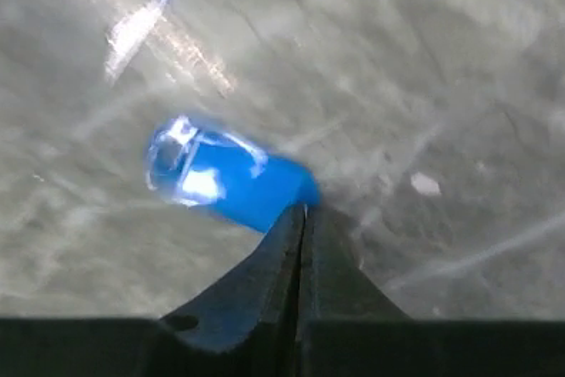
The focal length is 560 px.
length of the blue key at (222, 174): 1.9 inches.
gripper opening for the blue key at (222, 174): 0.8 inches.
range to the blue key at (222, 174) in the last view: 6.0 inches.
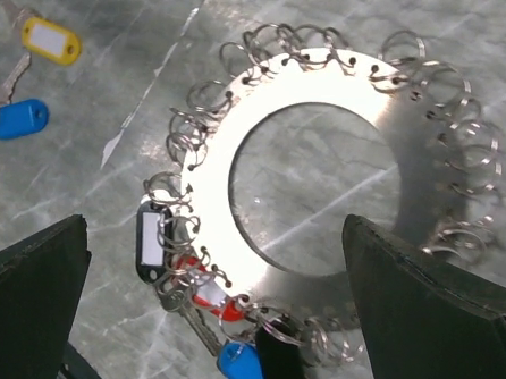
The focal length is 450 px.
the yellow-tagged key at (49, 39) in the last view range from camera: 11.3 inches.
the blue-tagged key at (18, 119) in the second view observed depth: 11.6 inches.
